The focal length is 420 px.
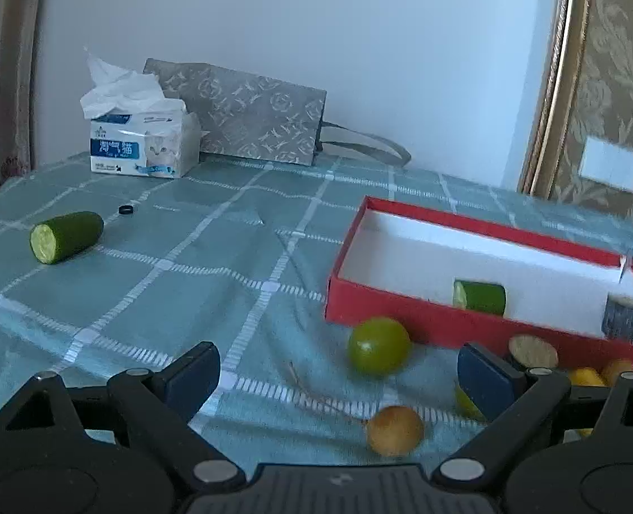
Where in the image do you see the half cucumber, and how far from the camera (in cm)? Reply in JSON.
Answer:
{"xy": [65, 237], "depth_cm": 28.8}

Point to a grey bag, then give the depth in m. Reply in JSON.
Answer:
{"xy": [254, 120], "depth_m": 0.594}

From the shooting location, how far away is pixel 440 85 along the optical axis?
0.812m

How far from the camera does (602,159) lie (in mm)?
739

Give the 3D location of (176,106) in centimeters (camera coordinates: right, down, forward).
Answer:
(-17.9, -18.8, 48.7)

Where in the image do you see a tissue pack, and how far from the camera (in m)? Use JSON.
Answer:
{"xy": [141, 148], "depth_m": 0.481}

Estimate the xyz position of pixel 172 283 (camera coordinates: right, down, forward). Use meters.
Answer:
(-0.105, 0.020, 0.295)

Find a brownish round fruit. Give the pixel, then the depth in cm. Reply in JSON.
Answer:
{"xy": [394, 430], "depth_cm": 17.6}

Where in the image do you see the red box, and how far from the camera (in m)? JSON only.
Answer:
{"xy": [512, 232], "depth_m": 0.413}

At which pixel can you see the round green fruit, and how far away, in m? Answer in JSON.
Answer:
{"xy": [378, 346], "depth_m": 0.223}

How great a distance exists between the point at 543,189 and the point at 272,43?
0.657 metres

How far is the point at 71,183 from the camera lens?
1.455 feet

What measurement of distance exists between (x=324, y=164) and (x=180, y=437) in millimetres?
621

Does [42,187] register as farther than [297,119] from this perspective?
No

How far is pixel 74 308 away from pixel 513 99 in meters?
0.891

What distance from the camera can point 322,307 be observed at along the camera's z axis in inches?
11.66

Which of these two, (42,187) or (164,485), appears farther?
(42,187)

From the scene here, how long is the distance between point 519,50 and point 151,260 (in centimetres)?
84.2

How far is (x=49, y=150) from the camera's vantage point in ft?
3.236

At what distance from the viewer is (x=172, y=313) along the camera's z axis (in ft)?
0.862

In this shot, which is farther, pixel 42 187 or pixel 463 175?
pixel 463 175

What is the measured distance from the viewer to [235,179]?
1.769ft

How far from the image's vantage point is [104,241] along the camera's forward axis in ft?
1.099
